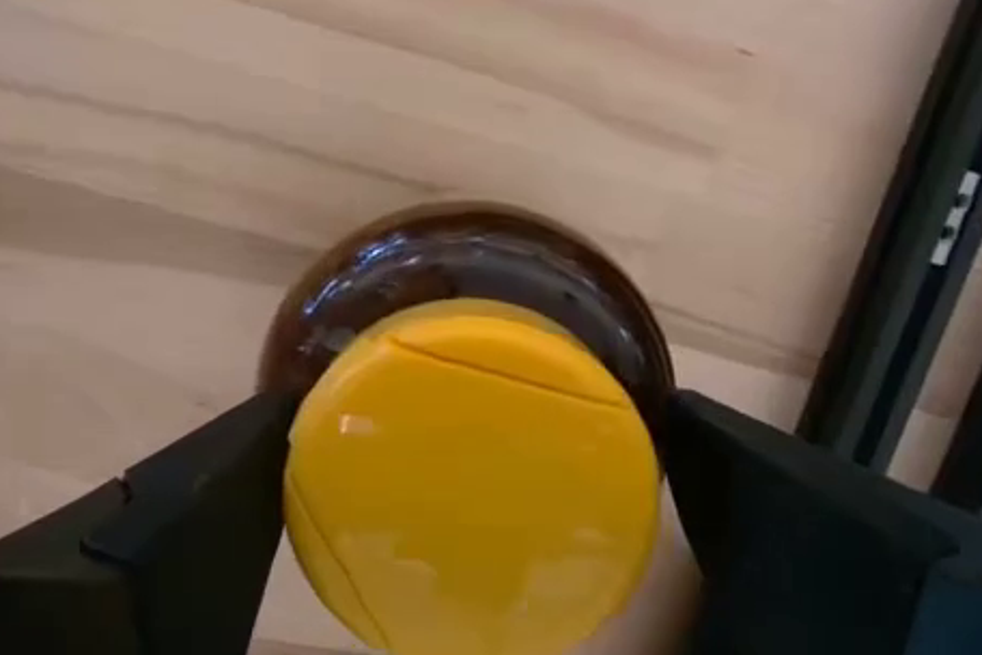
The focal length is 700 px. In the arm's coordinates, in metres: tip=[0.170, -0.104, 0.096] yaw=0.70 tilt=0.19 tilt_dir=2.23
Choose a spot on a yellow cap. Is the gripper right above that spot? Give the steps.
Yellow cap: at (474, 466)
Going straight down, the gripper lands at: (488, 415)
Offset right in the image ≈ -0.004 m
Offset up in the image ≈ 0.000 m
Image right, in the arm's axes = (cos(yaw), sin(yaw)) = (cos(0.70), sin(0.70)) = (0.765, 0.644)
Image up, in the arm's axes = (-sin(yaw), cos(yaw)) = (-0.644, 0.765)
Move = offset right × image right + offset up × image up = -0.004 × (0.765, 0.644) + 0.000 × (-0.644, 0.765) = (-0.003, -0.003) m
Goal = tip + move = (0.170, -0.104) + (-0.003, -0.003) = (0.167, -0.107) m
Distance to move = √((-0.003)² + (-0.003)²) = 0.004 m
Lined up (within 0.02 m)? 0.004 < 0.02, so yes
